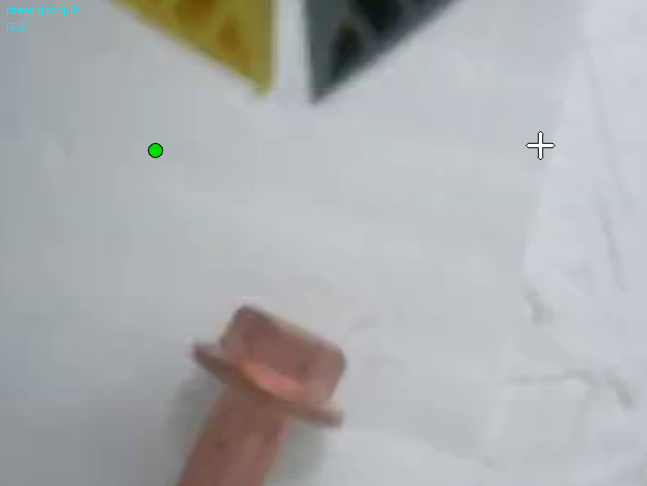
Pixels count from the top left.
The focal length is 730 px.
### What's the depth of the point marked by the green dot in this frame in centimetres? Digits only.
22.3

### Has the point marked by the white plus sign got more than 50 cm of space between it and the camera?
no

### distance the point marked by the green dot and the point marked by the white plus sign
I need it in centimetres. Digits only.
11.4

